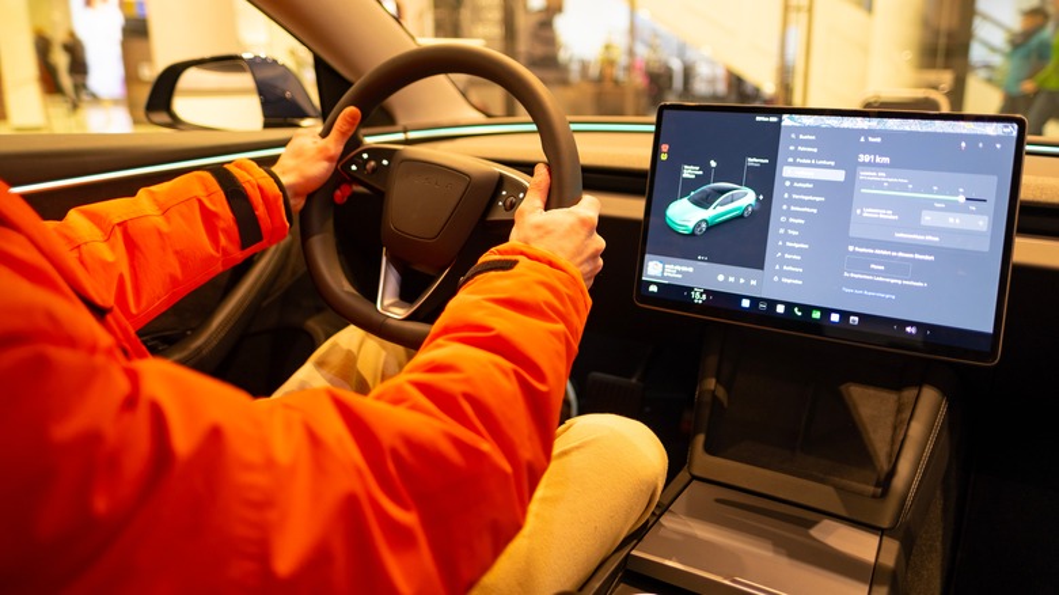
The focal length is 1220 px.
Operator: How long is the touchscreen display at [837, 223], measured along its longest visible side (meters)? Roughly is fine.
Robot: 0.4m
Operator: Would the steering wheel rim at [367, 105] make it through a 0.2m-wide passage? (yes/no)
Robot: No
Operator: Depth reading at the touchscreen display at [837, 223] (meters)? Roughly is fine.
Robot: 1.3m
